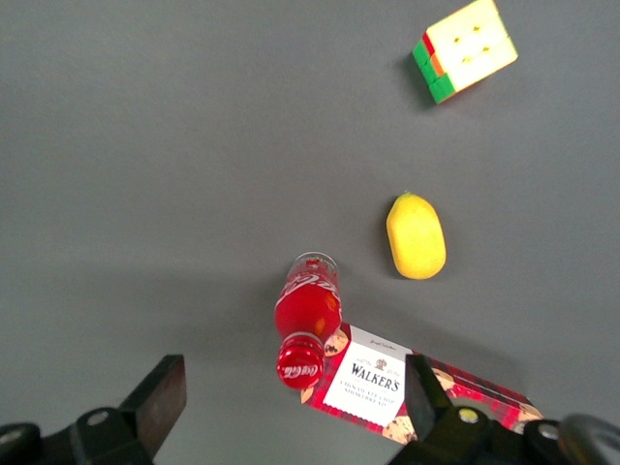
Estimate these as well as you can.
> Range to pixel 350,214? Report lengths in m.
Roughly 0.383 meters from the viewpoint.
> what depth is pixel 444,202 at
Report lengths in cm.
Estimated at 37.9 centimeters.
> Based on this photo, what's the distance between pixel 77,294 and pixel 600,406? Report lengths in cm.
59.1 centimeters or so.
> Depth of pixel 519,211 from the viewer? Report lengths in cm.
38.0 centimeters from the camera.
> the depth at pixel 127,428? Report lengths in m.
0.099 meters, roughly.
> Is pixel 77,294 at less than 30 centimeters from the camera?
no
